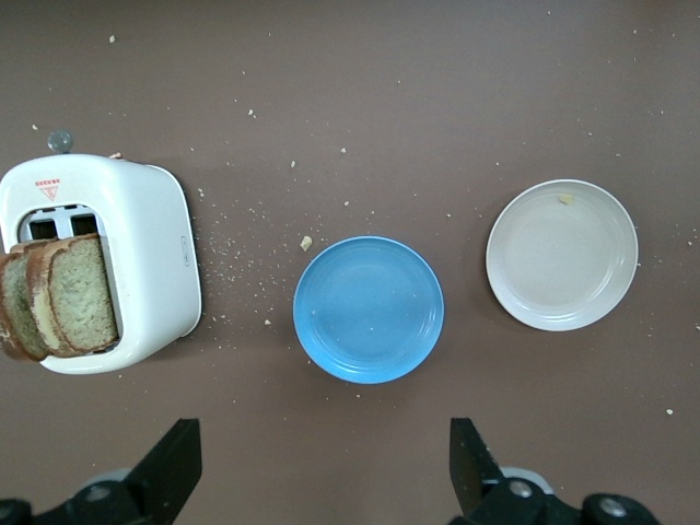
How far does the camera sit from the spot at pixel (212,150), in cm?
About 55.7 centimeters from the camera.
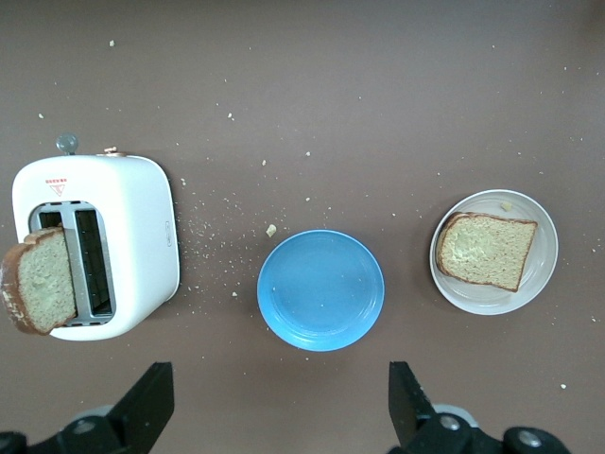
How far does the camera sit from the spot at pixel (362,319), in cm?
About 58.5 centimeters from the camera.
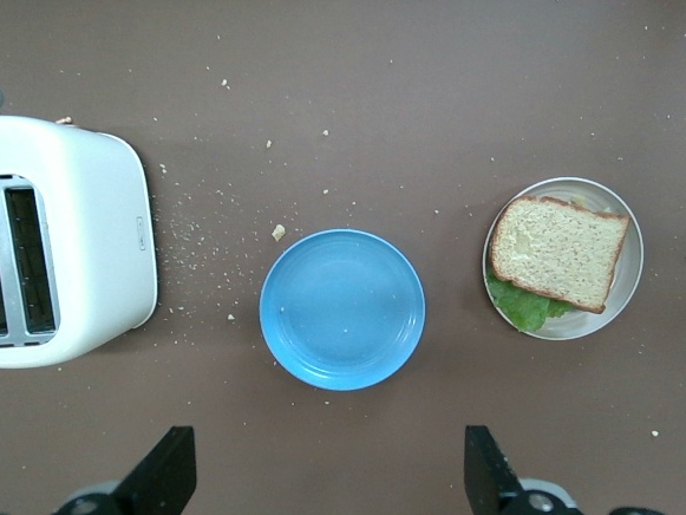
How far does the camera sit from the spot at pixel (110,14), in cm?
About 53.1 centimeters from the camera.
